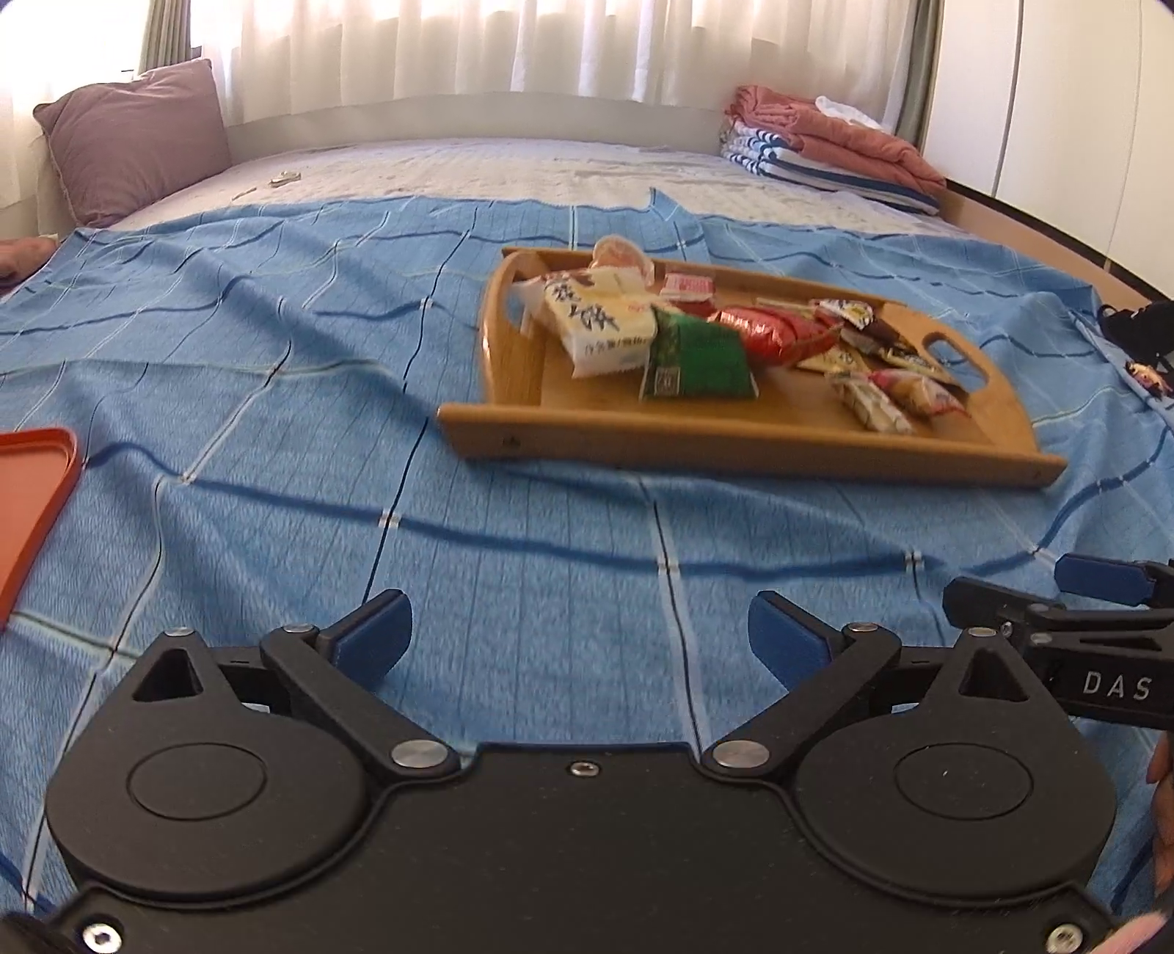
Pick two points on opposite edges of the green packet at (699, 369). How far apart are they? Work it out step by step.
Real span: about 4.3 cm
Edges: (699, 317), (699, 399)
Span in pixels = 399 - 317 = 82 px
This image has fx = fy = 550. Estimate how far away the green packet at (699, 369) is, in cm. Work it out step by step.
Distance = focal length * real span / span in pixels = 550 * 4.3 / 82 = 28.8 cm
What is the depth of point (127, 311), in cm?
36.5
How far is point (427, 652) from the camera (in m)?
0.16
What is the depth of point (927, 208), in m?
1.18
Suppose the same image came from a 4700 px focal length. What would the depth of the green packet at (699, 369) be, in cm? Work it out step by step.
Distance = focal length * real span / span in pixels = 4700 * 4.3 / 82 = 246.5 cm
